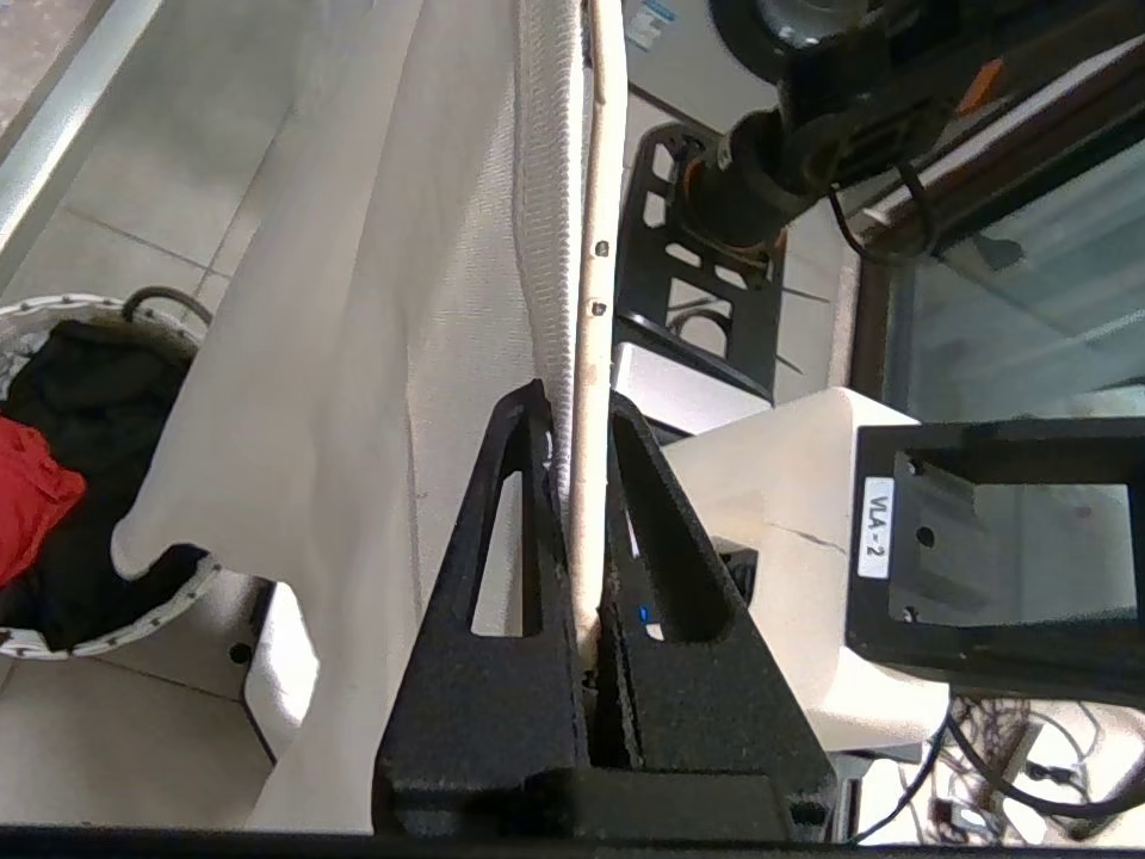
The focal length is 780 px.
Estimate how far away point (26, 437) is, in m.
0.829
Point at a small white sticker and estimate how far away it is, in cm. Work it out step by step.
Pixel: (872, 568)
Edge pixels: (871, 578), (880, 477)
Apparent size = sqrt((880 - 871)^2 + (578 - 477)^2) = 101 px
Physical size ≈ 3.9 cm
Depth = focal length * physical size / apparent size = 780 * 3.9 / 101 = 30.1 cm
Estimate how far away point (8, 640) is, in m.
0.802
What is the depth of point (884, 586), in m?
0.282
